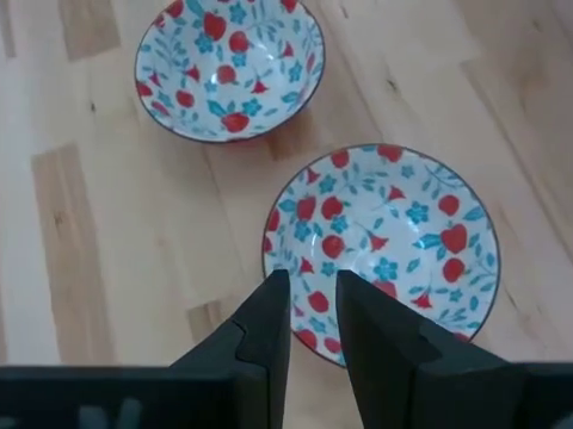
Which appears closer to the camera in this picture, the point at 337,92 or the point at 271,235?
the point at 271,235

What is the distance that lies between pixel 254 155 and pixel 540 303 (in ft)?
0.681

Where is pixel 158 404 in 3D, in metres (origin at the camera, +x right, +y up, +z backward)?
(-0.012, -0.018, -0.035)

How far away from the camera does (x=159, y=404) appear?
0.035m

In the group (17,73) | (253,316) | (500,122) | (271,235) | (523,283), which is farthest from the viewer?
(17,73)

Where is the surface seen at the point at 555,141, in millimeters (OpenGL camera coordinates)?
(184, 50, -268)

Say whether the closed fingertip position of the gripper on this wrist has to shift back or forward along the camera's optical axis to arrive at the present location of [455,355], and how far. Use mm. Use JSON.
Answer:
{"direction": "back", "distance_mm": 49}

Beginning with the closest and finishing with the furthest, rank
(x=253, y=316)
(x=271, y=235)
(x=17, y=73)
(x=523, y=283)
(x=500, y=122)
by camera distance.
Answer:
(x=253, y=316)
(x=271, y=235)
(x=523, y=283)
(x=500, y=122)
(x=17, y=73)

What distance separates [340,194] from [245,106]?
101mm

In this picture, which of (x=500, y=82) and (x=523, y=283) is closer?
(x=523, y=283)

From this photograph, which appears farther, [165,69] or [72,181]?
[72,181]

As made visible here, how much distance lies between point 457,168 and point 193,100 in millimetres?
192

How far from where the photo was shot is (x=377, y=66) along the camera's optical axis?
0.295 m

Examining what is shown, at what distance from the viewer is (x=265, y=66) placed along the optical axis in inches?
11.21

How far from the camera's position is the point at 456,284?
0.213 m

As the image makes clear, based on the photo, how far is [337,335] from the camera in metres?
0.210

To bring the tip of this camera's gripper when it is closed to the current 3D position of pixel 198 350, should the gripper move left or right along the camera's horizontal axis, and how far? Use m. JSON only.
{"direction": "left", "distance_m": 0.022}

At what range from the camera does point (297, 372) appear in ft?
0.781

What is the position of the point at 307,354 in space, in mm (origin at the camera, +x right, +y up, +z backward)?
(13, -87, -241)

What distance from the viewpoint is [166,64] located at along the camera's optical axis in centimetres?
26.3

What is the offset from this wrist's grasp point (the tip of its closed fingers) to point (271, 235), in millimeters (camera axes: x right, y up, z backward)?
(-15, 8, -99)

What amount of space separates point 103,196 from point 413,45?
0.852 ft

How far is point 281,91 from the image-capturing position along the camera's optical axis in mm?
278

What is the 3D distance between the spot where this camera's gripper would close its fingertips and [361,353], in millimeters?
30

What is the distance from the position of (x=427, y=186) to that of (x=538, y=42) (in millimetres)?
170

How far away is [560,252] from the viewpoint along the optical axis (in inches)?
9.75

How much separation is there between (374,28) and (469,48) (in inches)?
2.87
